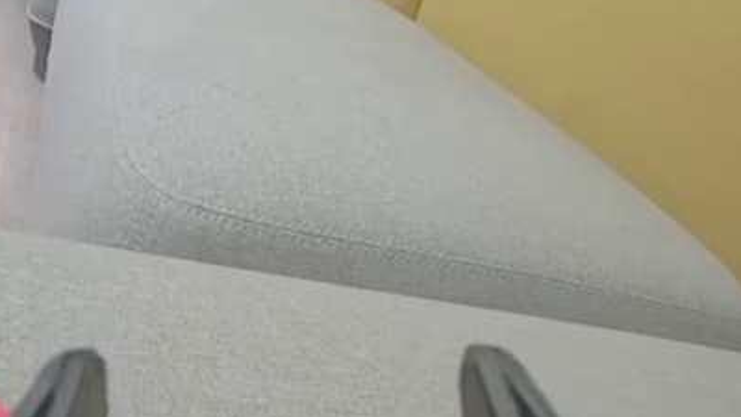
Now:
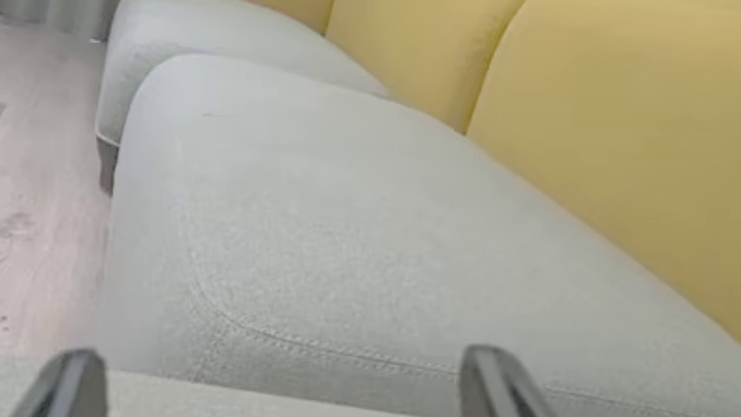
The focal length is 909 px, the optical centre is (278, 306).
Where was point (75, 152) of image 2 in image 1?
[7, 38]
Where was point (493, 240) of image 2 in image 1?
[439, 118]
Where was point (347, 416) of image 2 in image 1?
[279, 280]
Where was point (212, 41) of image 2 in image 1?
out of view
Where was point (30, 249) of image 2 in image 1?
out of view
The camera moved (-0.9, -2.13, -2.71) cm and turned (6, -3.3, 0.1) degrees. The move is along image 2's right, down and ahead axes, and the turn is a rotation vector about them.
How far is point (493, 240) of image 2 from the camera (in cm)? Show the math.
Match in image 1: (439, 118)
Lens distortion: small
Without the rotation = (439, 118) rotated by (-6, 3.3, -0.1) degrees = (490, 214)
Disparity in y = 214 - 240 = -26 px
Pixels from centre = 214 - 306 = -92 px
Depth = (focal length * move down - pixels from centre * move ahead) / disparity = (909 * (-2.13) - (-92) * (-2.71)) / (-26) = (-1936.17 - 249.32) / (-26) = -2185.49 / (-26) = 84.1 cm
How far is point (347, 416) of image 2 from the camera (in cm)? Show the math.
Match in image 1: (279, 280)
Lens distortion: small
Without the rotation = (279, 280) rotated by (-6, 3.3, -0.1) degrees = (332, 375)
Disparity in y = 375 - 416 = -41 px
Pixels from centre = 375 - 306 = 69 px
Depth = (focal length * move down - pixels from centre * move ahead) / disparity = (909 * (-2.13) - 69 * (-2.71)) / (-41) = (-1936.17 - (-186.99)) / (-41) = -1749.18 / (-41) = 42.7 cm
